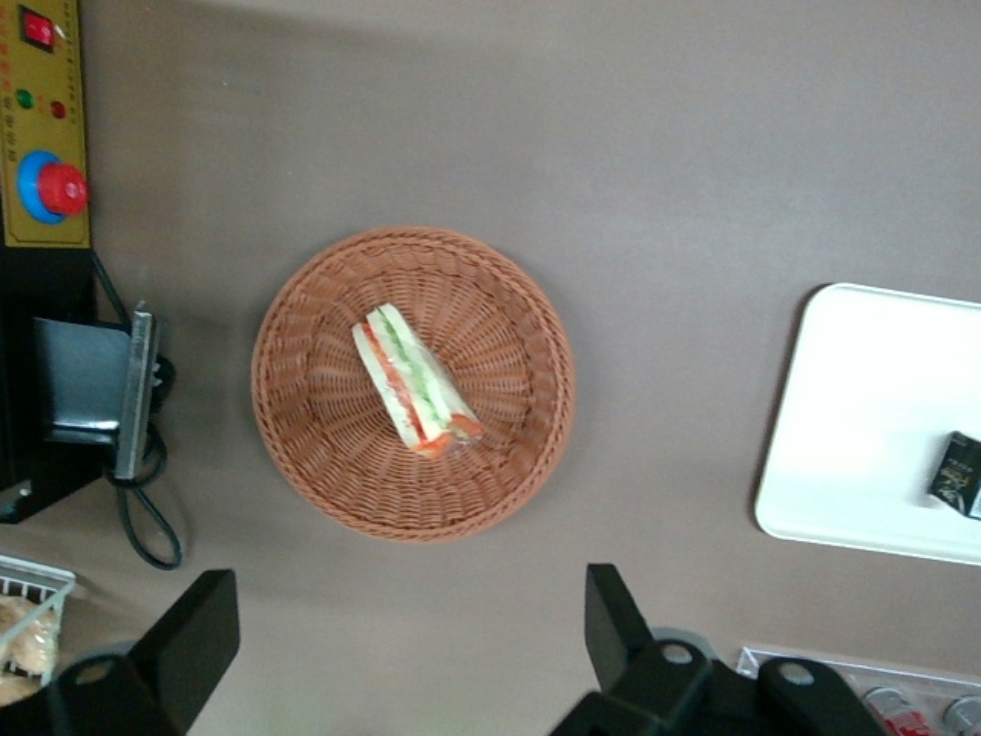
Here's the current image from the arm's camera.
Query: If a report wrongly lists one of the sandwich at pixel (x=434, y=420) or the basket at pixel (x=471, y=305) as the smaller, which one does it list?
Result: the basket
Query: If the sandwich at pixel (x=434, y=420) rested centered on top of the basket at pixel (x=471, y=305), would it hide the basket at pixel (x=471, y=305) from a camera looking straight down?
Result: no
Query: Suppose you trimmed away the right half of the picture. Would most of the tray at pixel (x=883, y=374) remain?
Result: no
Query: If this picture were projected onto a screen, which side would the tray at pixel (x=883, y=374) be on for the audience in front: left or right?
Result: right
